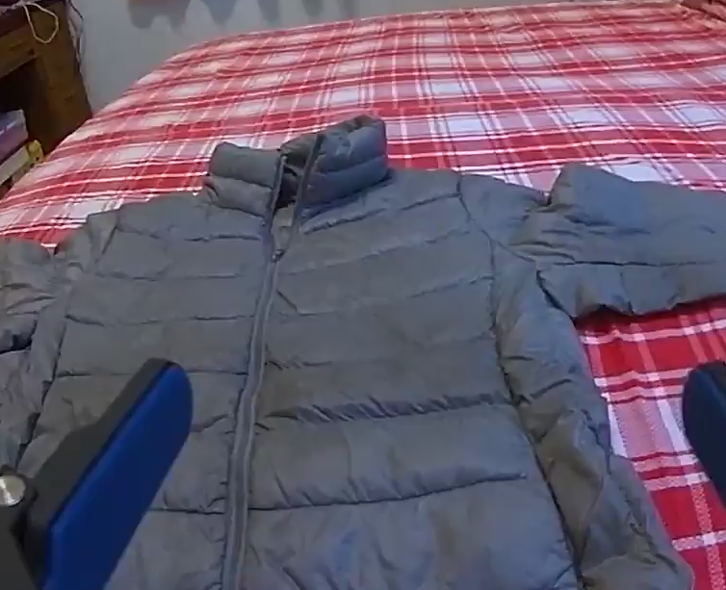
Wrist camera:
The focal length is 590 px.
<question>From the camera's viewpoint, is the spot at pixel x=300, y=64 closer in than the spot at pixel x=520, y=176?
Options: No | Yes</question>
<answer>No</answer>
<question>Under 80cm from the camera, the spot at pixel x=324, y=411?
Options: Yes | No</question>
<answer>Yes</answer>
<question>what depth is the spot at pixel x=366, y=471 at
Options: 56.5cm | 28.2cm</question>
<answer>28.2cm</answer>
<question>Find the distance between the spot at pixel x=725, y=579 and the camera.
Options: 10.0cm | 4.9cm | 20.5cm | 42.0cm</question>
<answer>20.5cm</answer>
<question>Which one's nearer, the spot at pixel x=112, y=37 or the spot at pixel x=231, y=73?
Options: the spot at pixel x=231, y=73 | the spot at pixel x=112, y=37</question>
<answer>the spot at pixel x=231, y=73</answer>
